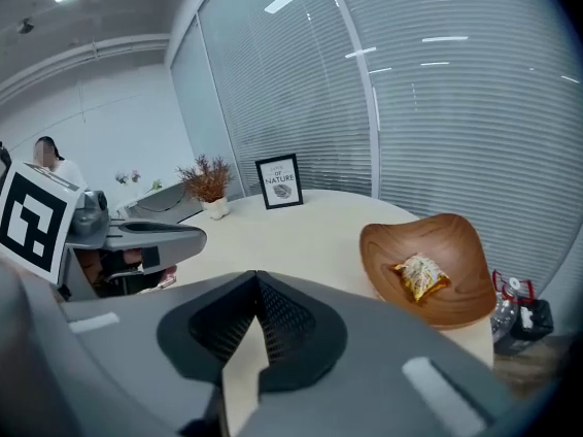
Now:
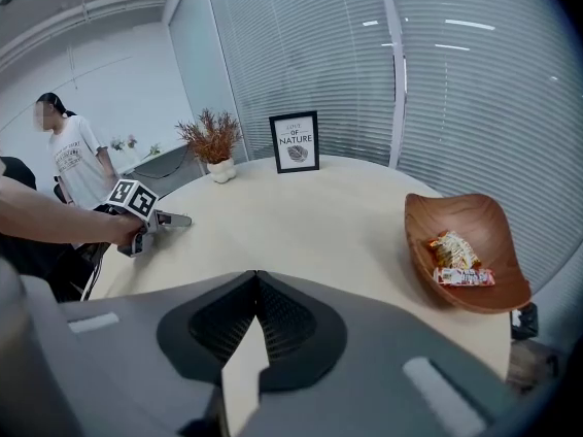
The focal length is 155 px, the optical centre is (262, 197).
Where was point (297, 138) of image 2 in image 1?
[280, 178]
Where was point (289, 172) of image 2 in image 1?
[277, 208]
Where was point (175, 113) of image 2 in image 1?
[175, 154]
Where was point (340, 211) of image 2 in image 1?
[317, 242]
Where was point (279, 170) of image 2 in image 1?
[267, 206]
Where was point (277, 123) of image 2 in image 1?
[262, 166]
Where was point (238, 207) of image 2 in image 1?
[229, 242]
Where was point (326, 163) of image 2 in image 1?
[309, 197]
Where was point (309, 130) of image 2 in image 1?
[290, 170]
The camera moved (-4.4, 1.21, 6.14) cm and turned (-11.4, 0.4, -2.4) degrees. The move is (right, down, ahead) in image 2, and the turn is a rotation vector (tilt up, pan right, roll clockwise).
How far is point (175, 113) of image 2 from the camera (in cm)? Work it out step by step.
Same point in image 1: (175, 154)
Lens distortion: too large to triangulate
Depth by eye: about 170.3 cm
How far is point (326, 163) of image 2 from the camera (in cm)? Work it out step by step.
Same point in image 1: (309, 197)
Lens distortion: small
With the camera's turn undone = (309, 197) rotated by (11.4, -0.4, 2.4) degrees = (309, 168)
Shift in x = 309 - 326 = -17 px
Pixels from centre = 309 - 262 = 47 px
Depth = (focal length * move right - pixels from centre * move ahead) / shift = (155 * (-4.4) - 47 * 6.14) / (-17) = (-682 - 288.58) / (-17) = -970.58 / (-17) = 57.1 cm
